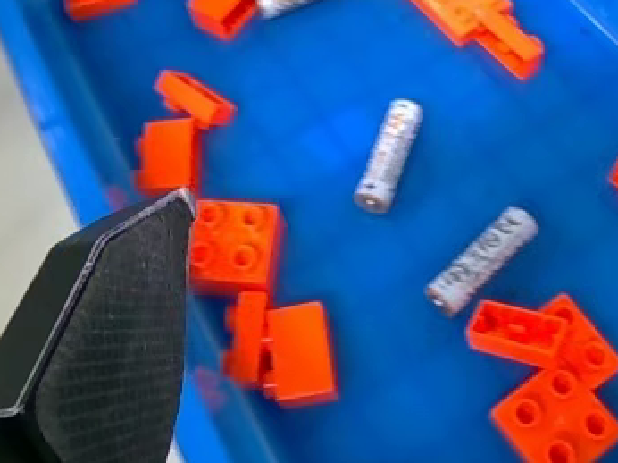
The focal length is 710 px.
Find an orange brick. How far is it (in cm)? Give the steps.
Location: (236, 235)
Edges: (237, 202), (237, 292)
Size in the image = 292 − 202 = 90 px
Physical size ≈ 3.2 cm
Distance from the camera = focal length × physical size / size in the image = 710 × 3.2 / 90 = 25.2 cm
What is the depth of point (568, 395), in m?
0.213
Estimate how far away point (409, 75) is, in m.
0.292
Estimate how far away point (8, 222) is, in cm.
27.1
